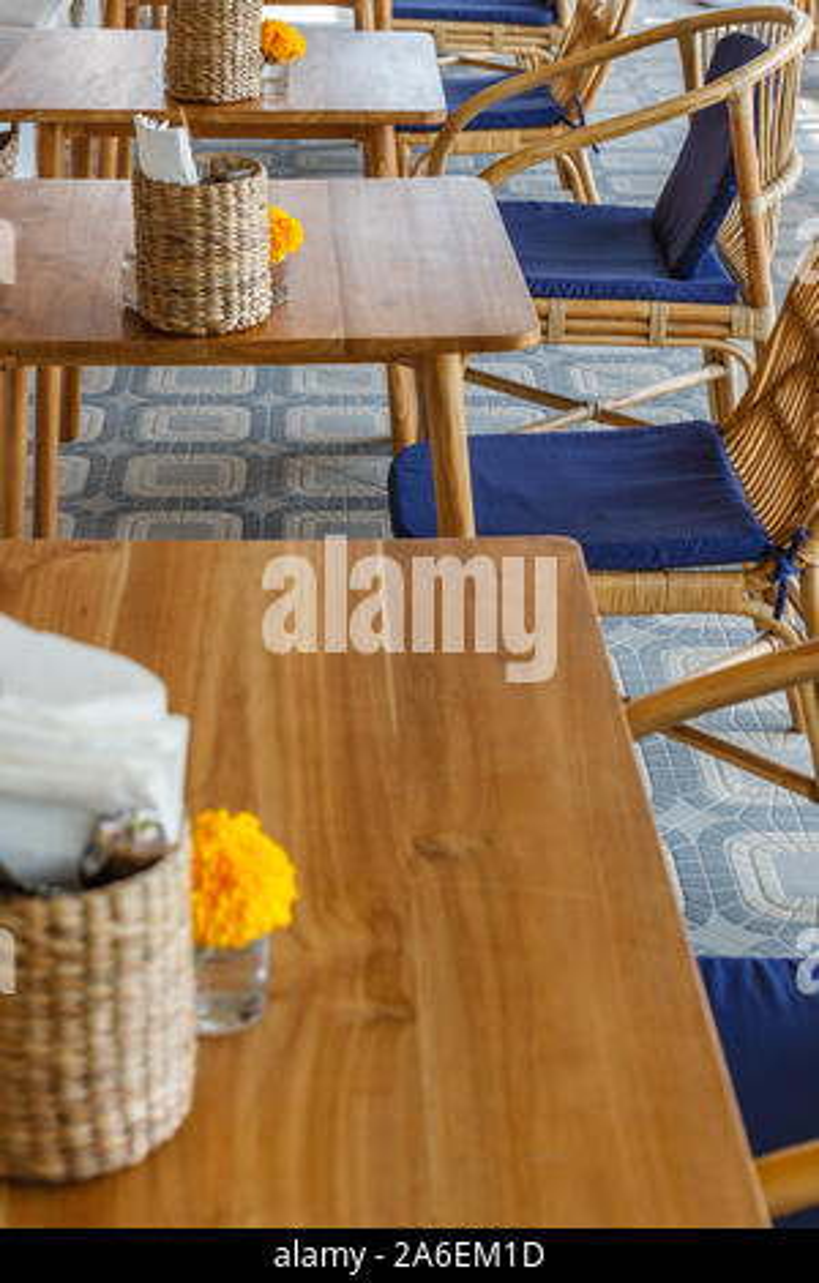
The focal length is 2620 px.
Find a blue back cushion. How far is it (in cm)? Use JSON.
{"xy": [702, 170], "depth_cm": 366.0}
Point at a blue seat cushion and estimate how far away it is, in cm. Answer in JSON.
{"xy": [599, 495], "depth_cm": 302.6}
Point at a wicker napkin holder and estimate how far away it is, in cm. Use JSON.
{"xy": [203, 249], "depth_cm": 276.3}
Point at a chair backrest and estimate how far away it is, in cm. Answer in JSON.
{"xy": [746, 126], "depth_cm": 349.1}
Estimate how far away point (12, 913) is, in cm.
180.2
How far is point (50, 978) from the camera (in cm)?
181.1
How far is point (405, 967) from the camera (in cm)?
198.3
